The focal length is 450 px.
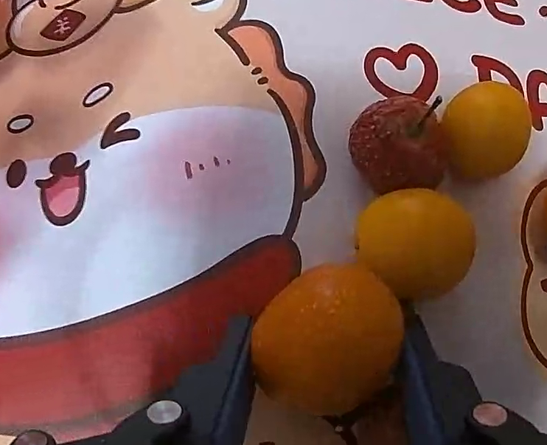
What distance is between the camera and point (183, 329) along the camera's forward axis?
132 mm

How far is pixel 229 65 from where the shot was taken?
158 millimetres

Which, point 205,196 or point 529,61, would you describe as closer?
point 205,196

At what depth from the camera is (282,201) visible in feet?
0.474

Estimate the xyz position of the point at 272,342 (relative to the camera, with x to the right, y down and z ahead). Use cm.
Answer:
(-0.1, 2.7, 10.1)

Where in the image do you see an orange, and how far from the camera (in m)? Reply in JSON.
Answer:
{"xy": [326, 336], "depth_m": 0.097}

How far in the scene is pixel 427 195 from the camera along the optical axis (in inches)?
4.71

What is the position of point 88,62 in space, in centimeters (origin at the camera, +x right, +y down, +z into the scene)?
(-7.2, -6.0, 15.6)

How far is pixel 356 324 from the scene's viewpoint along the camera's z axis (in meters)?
0.099

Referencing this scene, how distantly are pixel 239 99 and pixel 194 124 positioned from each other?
0.059ft

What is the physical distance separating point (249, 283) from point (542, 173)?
11.9 centimetres

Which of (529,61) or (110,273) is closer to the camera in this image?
(110,273)

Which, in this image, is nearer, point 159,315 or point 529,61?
point 159,315

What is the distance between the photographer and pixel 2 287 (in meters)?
0.132

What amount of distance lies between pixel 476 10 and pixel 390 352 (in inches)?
6.30

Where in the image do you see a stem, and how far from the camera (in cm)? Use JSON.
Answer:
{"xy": [428, 113], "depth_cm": 13.1}

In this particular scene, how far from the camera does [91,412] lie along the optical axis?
0.404ft

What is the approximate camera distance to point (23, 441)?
2.74 inches

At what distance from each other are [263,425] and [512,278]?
3.81 inches

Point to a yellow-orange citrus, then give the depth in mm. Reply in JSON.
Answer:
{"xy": [415, 242], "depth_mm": 116}

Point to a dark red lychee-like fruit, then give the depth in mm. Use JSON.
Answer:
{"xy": [397, 145], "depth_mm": 128}
